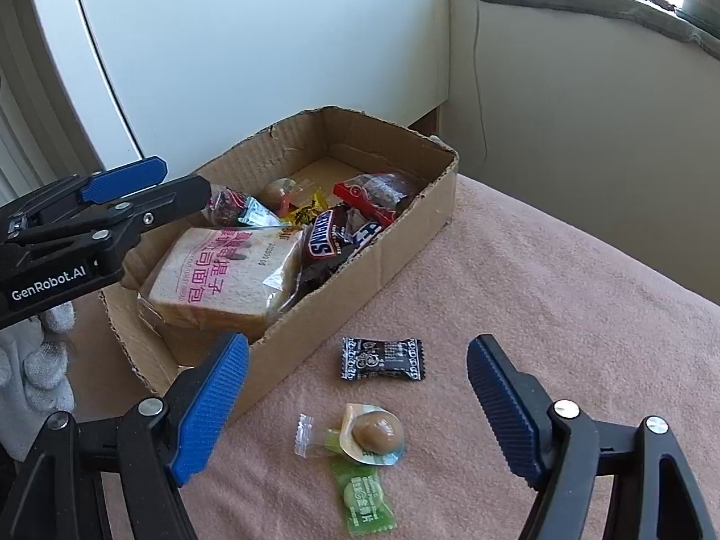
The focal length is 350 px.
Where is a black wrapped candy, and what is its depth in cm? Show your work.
Location: (382, 360)
Opposite edges: (340, 359), (423, 359)
Apparent size = 423 - 340 = 83 px
Real size ~ 5.2 cm
Depth = focal length * real size / apparent size = 350 * 5.2 / 83 = 21.9 cm
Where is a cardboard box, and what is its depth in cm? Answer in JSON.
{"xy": [353, 296], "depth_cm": 21.6}
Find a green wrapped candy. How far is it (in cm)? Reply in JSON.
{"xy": [363, 498], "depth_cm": 15.0}
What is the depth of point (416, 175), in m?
0.294
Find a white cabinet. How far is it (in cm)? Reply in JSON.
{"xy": [240, 0], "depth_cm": 29.2}
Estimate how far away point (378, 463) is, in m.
0.160
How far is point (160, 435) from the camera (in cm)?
6.4
